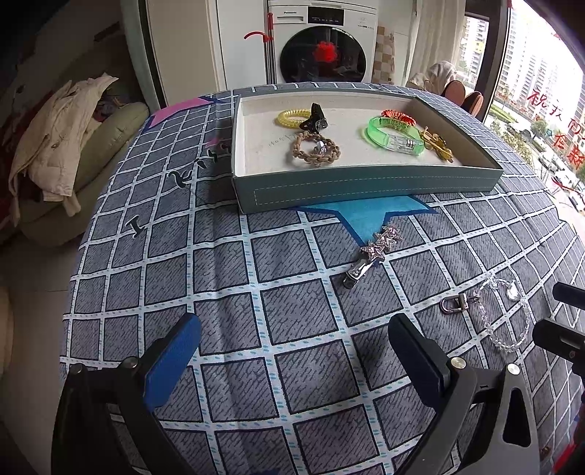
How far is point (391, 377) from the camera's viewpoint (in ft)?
0.331

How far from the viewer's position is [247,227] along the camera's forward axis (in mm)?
160

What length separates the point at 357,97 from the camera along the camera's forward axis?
0.279 metres

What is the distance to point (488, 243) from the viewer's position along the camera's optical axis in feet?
0.495

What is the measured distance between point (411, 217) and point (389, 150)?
3.89 inches

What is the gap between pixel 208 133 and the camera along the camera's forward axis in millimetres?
253

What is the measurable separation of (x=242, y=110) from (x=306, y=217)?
0.720 feet

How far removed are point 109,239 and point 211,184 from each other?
116 mm

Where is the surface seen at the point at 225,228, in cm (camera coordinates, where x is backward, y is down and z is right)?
(-15.8, -1.5, -5.0)

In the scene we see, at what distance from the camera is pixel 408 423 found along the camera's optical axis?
84 millimetres

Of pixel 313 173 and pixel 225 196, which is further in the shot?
pixel 225 196

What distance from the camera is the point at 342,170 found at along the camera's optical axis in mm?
144

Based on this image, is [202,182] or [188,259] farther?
[202,182]

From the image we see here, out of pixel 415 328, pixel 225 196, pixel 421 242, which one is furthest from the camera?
pixel 225 196

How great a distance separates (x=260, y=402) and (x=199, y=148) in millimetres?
258

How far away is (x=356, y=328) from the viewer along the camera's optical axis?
0.119 meters

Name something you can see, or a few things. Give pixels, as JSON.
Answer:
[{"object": "white washing machine", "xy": [323, 44]}, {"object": "pale sofa", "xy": [91, 157]}, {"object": "large window", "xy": [530, 91]}]

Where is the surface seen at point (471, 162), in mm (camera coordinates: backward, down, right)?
(-212, -114, 230)
